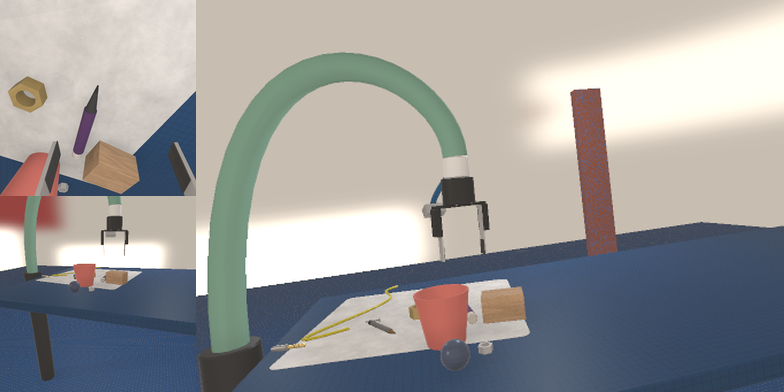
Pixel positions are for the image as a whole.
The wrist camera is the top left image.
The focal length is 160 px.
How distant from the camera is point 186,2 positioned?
15.8cm

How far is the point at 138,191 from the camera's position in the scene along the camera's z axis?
35.3 centimetres

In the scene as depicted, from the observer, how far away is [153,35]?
17.6 cm

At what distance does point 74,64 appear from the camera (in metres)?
0.201

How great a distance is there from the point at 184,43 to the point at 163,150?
0.604ft

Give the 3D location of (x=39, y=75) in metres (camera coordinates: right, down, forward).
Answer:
(-0.076, -0.029, 0.211)

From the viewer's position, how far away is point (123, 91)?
0.217 m

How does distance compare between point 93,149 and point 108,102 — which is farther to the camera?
point 93,149

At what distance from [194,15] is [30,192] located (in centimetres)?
29.9

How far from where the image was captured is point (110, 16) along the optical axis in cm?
16.9

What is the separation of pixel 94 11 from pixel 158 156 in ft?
0.841

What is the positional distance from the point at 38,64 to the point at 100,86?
83 mm

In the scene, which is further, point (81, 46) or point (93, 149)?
point (93, 149)

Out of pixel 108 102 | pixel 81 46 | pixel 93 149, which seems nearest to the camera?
pixel 81 46

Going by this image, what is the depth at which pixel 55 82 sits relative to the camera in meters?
0.215

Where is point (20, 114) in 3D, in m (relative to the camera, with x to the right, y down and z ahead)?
(-0.117, 0.026, 0.249)

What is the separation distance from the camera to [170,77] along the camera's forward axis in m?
0.203
